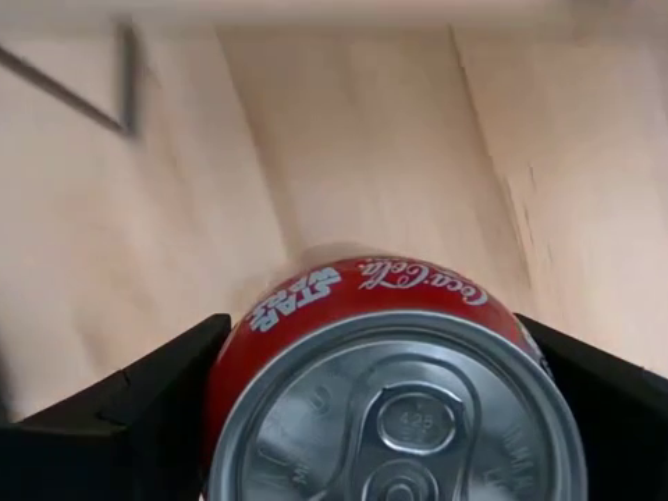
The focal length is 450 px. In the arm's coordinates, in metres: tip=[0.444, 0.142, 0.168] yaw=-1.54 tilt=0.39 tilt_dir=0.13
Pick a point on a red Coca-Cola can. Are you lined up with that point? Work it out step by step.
Red Coca-Cola can: pixel (383, 397)
Spot straight below the gripper: (373, 328)
Offset right in the image ≈ 0.000 m
Offset up in the image ≈ -0.005 m
Image right, in the arm's axes = (cos(yaw), sin(yaw)) = (cos(-1.54), sin(-1.54)) = (0.031, -1.000)
Image up, in the arm's axes = (-sin(yaw), cos(yaw)) = (1.000, 0.031)
Move = offset right × image right + offset up × image up = 0.000 × (0.031, -1.000) + (-0.005) × (1.000, 0.031) = (-0.005, 0.000) m
New position = tip + move = (0.444, 0.142) + (-0.005, 0.000) = (0.439, 0.142) m
Length of the move = √((-0.005)² + 0.000²) = 0.005 m
Lined up (within 0.02 m)? 0.005 < 0.02, so yes
